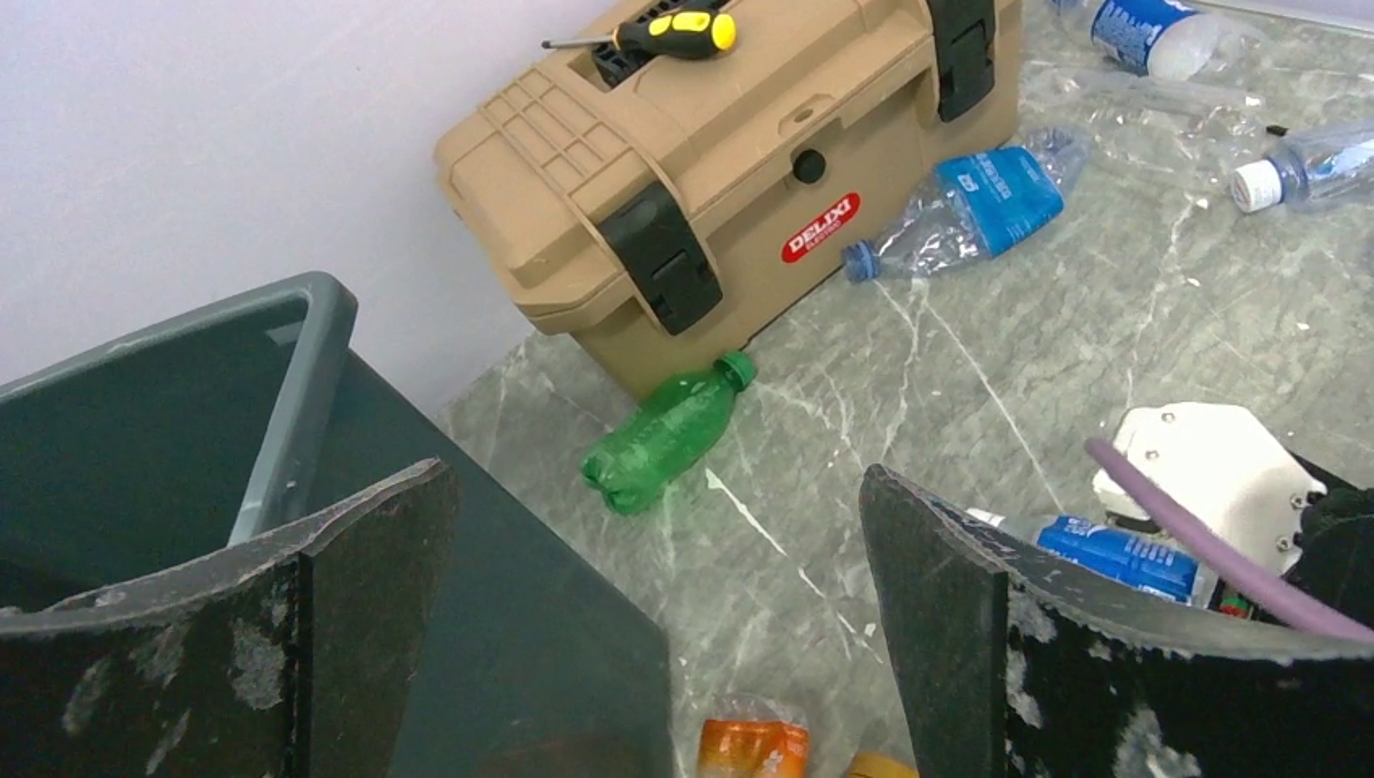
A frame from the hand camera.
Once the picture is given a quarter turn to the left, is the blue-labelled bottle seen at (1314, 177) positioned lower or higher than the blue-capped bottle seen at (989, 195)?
higher
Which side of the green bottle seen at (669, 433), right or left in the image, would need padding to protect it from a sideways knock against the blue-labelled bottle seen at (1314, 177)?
right
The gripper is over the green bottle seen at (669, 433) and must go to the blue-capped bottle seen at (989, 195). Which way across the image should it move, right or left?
right
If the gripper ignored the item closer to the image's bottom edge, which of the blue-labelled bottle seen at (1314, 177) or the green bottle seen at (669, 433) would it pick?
the blue-labelled bottle
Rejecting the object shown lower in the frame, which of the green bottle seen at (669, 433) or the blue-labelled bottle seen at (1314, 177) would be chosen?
the blue-labelled bottle
